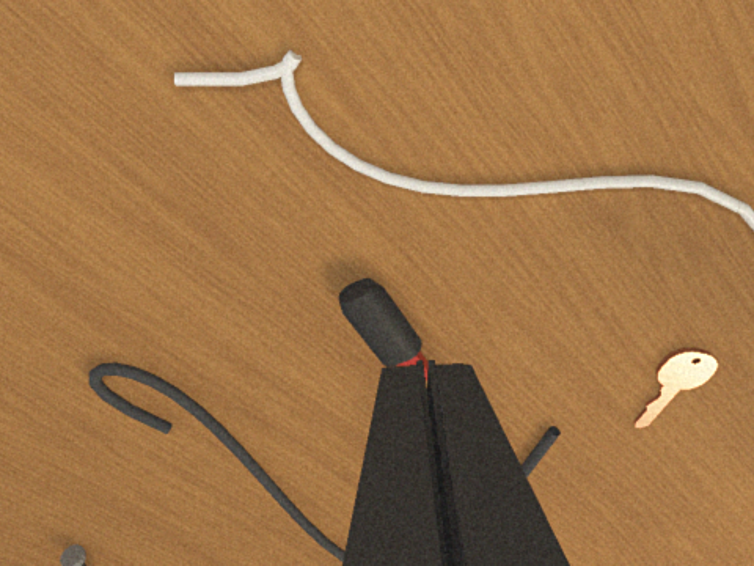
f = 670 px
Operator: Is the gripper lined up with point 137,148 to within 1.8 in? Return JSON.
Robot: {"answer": false}
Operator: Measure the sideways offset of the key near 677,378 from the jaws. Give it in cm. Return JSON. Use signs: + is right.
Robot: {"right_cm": 12.6}
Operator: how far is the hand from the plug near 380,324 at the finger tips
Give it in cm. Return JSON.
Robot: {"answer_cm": 12.9}
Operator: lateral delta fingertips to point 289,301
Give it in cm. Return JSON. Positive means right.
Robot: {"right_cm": -3.7}
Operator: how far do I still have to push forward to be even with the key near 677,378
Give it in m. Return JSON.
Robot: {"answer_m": 0.103}
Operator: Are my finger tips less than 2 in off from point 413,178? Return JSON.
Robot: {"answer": false}
